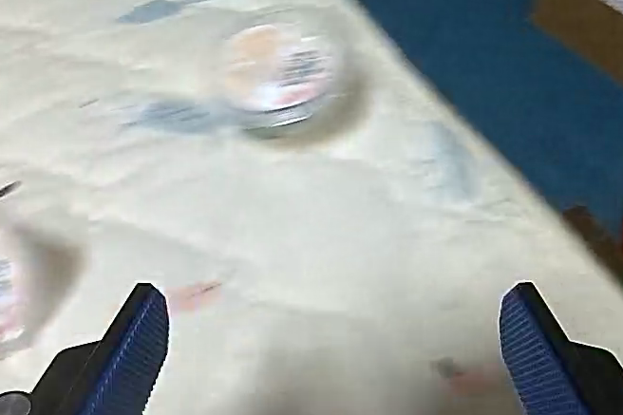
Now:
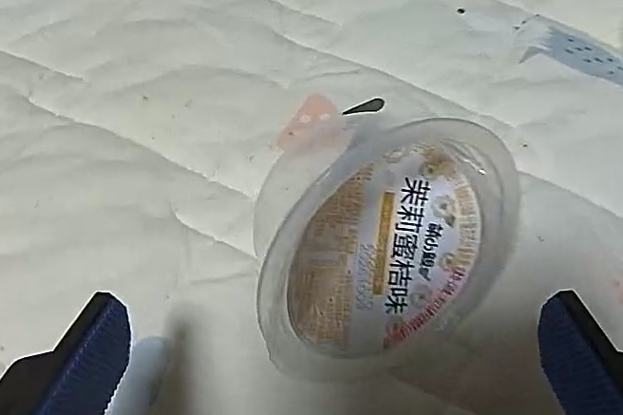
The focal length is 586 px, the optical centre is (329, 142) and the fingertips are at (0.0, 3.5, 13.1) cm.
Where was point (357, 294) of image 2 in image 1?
out of view
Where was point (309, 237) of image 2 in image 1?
out of view
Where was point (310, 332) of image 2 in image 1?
out of view
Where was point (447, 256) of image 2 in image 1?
[14, 281]
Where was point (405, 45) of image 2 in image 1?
[43, 138]
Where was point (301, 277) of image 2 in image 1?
out of view
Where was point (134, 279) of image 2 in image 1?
out of view
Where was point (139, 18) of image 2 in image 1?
out of view
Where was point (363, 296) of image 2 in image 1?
out of view
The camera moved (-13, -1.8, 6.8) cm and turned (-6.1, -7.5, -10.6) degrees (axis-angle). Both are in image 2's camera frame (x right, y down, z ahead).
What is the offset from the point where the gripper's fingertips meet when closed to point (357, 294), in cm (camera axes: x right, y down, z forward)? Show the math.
Same point in image 1: out of view, so can't triangulate
Depth ≈ 13.5 cm
Right of the camera = (x - centre x) * depth / focal length = (357 - 329) * 13.5 / 586 = 0.6 cm
Down from the camera = (y - centre y) * depth / focal length = (294 - 142) * 13.5 / 586 = 3.5 cm
From the fingertips = (right, down, depth) - fingertips = (0.6, 3.5, 13.5) - (0.0, 3.5, 13.1) = (0.6, 0.0, 0.4) cm
If I closed now, would that point be between the fingertips? yes
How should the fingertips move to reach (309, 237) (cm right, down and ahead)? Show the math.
Same point in image 1: out of view, so can't triangulate
Depth ≈ 12.1 cm
Right of the camera = (x - centre x) * depth / focal length = (309 - 329) * 12.1 / 586 = -0.4 cm
Down from the camera = (y - centre y) * depth / focal length = (237 - 142) * 12.1 / 586 = 2.0 cm
From the fingertips = (right, down, depth) - fingertips = (-0.4, 2.0, 12.1) - (0.0, 3.5, 13.1) = (-0.4, -1.5, -1.0) cm
If I closed now, would that point be between the fingertips? maybe
